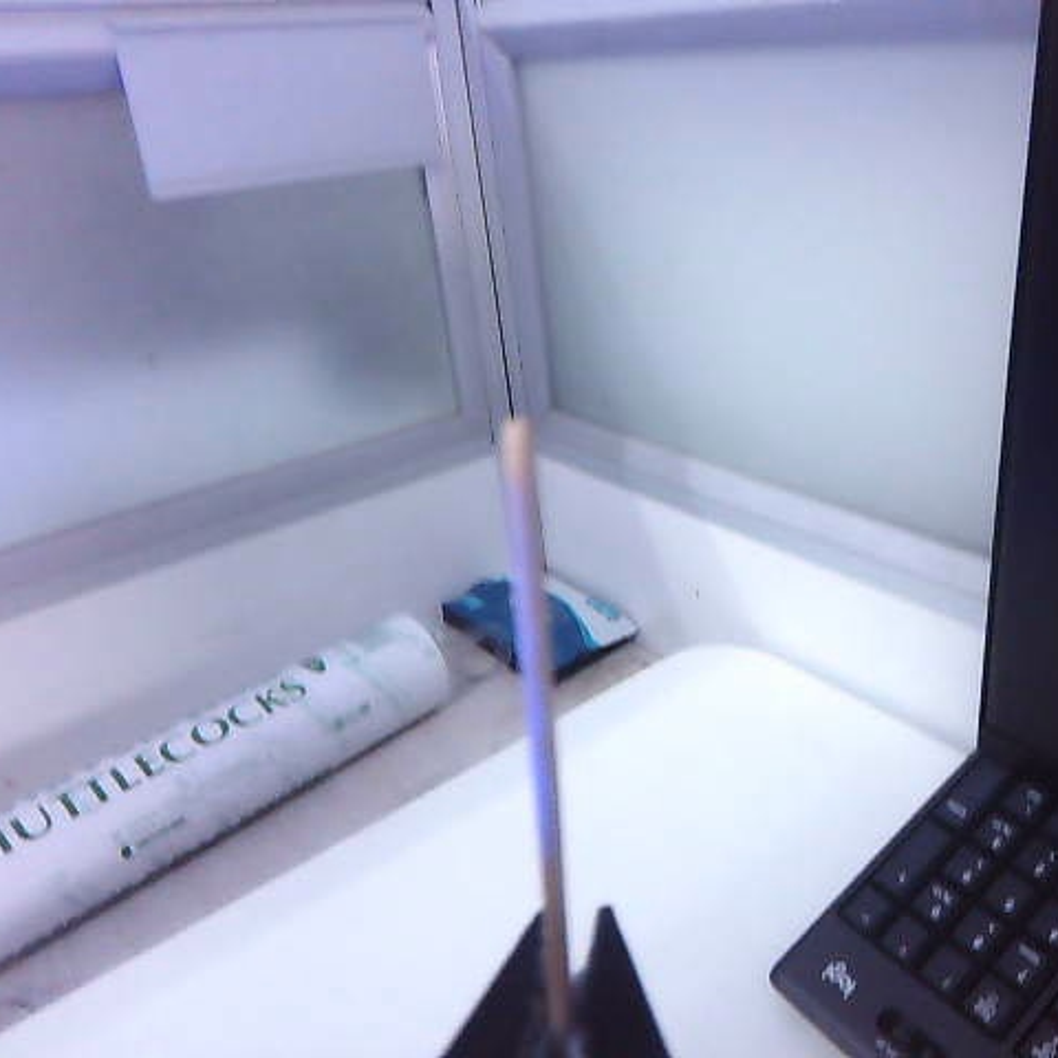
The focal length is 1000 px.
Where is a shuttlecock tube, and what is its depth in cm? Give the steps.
Position in the image: (201, 772)
Opposite edges: (156, 739), (216, 839)
Size in the image = √((216 - 156)² + (839 - 739)²) = 117 px
Actual size ≈ 6.3 cm
Depth = focal length × actual size / size in the image = 1000 × 6.3 / 117 = 53.8 cm
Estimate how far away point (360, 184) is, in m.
0.655
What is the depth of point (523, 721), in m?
0.643
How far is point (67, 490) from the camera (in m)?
0.589
